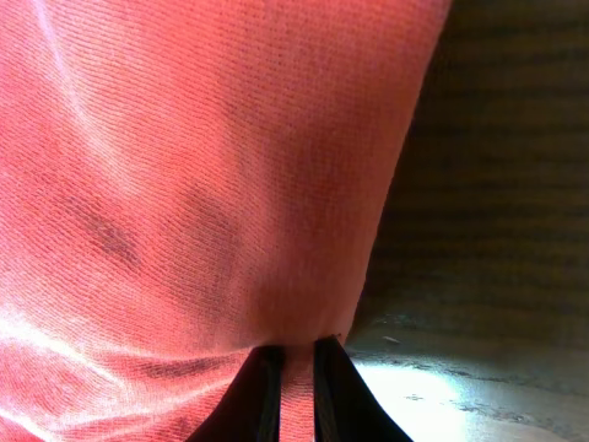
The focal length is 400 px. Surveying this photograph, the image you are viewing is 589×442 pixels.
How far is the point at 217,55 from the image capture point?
7.3cm

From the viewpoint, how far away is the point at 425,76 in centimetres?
7.2

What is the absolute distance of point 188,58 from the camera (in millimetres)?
75

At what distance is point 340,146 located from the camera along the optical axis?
7.5cm

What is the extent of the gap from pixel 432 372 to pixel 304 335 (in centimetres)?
3.1

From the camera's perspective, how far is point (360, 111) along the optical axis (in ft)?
0.237

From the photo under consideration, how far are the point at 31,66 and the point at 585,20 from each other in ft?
0.360

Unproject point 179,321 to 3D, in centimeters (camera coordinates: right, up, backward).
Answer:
(-2.8, -2.5, -9.8)

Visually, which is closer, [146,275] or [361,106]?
[361,106]

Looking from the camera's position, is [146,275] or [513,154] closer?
[513,154]

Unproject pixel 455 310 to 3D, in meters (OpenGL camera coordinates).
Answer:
(0.034, -0.019, -0.085)

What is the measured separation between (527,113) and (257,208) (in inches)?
2.09

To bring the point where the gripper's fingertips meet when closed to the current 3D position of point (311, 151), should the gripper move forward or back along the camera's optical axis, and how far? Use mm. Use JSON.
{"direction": "back", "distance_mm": 19}

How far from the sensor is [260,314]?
91 mm

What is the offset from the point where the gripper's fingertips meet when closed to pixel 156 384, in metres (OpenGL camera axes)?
(-0.039, -0.012, -0.017)

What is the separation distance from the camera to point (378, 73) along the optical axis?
0.227 ft

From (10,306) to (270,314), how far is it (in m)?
0.080

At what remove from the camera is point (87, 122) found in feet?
0.292

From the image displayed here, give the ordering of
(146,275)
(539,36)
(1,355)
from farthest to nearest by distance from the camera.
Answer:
1. (1,355)
2. (146,275)
3. (539,36)

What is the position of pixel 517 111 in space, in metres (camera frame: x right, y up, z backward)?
(0.040, 0.019, -0.070)

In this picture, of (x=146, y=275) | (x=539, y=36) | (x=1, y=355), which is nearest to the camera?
(x=539, y=36)

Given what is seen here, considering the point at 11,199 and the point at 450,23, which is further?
the point at 11,199

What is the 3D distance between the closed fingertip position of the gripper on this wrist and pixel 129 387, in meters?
0.054

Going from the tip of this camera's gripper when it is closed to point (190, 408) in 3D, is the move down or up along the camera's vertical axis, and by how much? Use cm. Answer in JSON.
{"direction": "down", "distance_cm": 2.0}

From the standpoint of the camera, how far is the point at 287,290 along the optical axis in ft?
0.285

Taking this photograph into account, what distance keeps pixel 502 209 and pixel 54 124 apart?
0.329 ft

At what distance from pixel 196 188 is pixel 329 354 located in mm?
44
